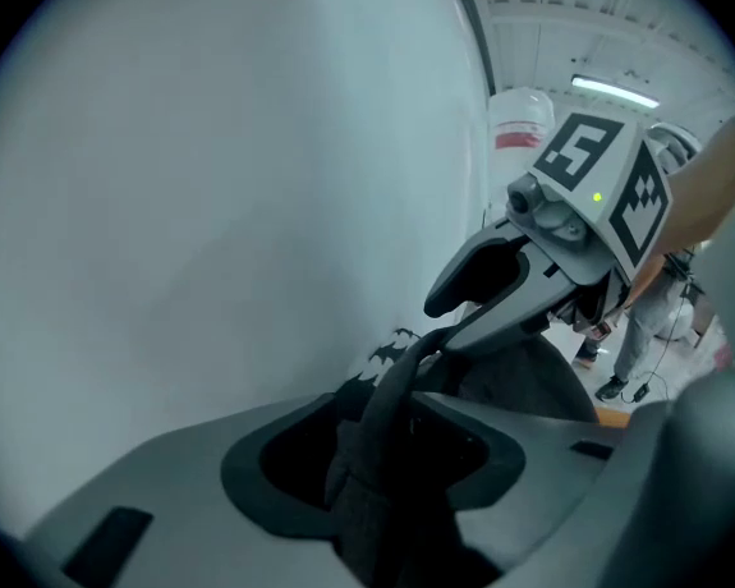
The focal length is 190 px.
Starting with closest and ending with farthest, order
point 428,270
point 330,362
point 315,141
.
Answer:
point 315,141 < point 330,362 < point 428,270

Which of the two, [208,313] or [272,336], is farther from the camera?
[272,336]

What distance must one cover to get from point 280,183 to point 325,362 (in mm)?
154

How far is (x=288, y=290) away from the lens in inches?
5.34

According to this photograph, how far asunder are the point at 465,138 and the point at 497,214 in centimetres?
32.7

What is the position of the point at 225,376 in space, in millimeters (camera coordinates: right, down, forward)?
(-95, 54, 106)

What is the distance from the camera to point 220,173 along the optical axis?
8.4 cm

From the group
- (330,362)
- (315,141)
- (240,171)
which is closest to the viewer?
(240,171)

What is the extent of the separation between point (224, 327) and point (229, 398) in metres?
0.052

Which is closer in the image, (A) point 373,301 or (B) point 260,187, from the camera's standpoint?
(B) point 260,187

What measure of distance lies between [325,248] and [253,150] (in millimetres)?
87

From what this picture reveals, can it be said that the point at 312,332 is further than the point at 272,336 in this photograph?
Yes

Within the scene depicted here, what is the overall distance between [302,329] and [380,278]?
0.342ft

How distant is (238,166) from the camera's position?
0.091m

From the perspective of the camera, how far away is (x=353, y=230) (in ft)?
0.571

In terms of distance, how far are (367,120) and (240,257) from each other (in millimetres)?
175

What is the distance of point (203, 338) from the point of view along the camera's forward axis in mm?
94

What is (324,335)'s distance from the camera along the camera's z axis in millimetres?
170

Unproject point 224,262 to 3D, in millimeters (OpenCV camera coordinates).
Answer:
(-84, -19, 98)

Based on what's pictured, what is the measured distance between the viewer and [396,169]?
20.4 centimetres

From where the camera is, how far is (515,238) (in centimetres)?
12.7

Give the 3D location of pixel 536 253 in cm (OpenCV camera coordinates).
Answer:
(11.7, -2.9, 10.7)

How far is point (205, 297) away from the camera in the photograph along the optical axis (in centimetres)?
9.3
